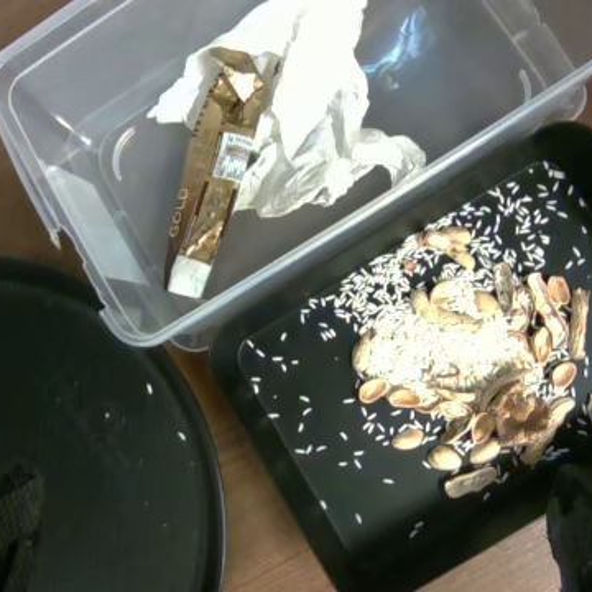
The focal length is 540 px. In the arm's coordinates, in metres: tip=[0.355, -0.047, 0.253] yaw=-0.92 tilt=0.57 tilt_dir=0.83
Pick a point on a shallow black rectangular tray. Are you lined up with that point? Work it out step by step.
Shallow black rectangular tray: at (390, 533)
Where the gripper would land: (338, 399)
Gap right in the picture ≈ 0.033 m
Gap up in the picture ≈ -0.084 m
Picture right, in the arm's axes = (cos(yaw), sin(yaw)) = (cos(-0.92), sin(-0.92)) = (0.606, -0.796)
Picture up, in the arm's axes = (-sin(yaw), cos(yaw)) = (0.796, 0.606)
Move = gap right · picture right + gap up · picture up = 0.033 · (0.606, -0.796) + (-0.084) · (0.796, 0.606) = (-0.047, -0.077) m
New position = tip + move = (0.355, -0.047) + (-0.047, -0.077) = (0.308, -0.124) m
Length of the move = √((-0.047)² + (-0.077)²) = 0.090 m
Lined up (within 0.02 m)? 0.090 ≥ 0.02, so no
